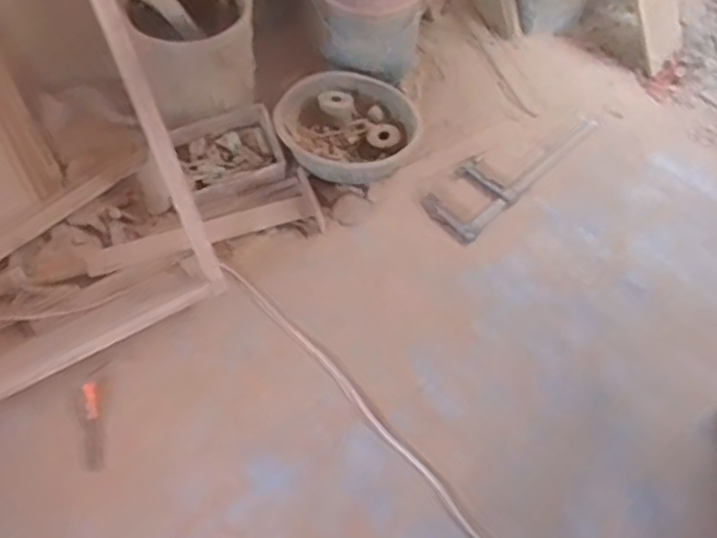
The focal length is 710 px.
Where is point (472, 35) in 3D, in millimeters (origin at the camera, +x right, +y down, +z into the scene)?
(313, -640, 1943)

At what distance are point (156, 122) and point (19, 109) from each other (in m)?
0.44

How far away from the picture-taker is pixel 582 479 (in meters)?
1.47

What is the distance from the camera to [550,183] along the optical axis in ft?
5.88

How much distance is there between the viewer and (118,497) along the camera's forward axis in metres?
1.36

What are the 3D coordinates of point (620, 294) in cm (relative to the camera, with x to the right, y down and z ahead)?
(61.4, 6.0, 165.8)

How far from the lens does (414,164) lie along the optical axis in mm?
1825

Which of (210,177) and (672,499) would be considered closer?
(672,499)

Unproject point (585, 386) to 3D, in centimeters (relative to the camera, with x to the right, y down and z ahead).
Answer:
(49.2, 25.5, 153.2)

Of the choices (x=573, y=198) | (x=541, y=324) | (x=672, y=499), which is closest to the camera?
(x=672, y=499)

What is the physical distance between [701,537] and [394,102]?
1.22 meters

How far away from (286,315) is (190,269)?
0.857ft

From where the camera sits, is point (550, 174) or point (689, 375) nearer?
point (689, 375)

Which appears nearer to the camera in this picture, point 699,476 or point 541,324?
point 699,476

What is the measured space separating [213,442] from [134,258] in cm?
49.6

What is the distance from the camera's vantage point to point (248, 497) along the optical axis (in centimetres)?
141.9

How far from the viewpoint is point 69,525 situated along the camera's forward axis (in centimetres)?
131.6

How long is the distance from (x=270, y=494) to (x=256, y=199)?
729 millimetres

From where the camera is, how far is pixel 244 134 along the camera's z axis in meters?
1.79

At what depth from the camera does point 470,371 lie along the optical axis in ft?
5.20

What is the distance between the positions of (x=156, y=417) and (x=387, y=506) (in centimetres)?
50.3

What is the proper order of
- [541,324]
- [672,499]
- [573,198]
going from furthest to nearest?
[573,198] → [541,324] → [672,499]

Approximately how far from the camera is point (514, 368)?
62.12 inches
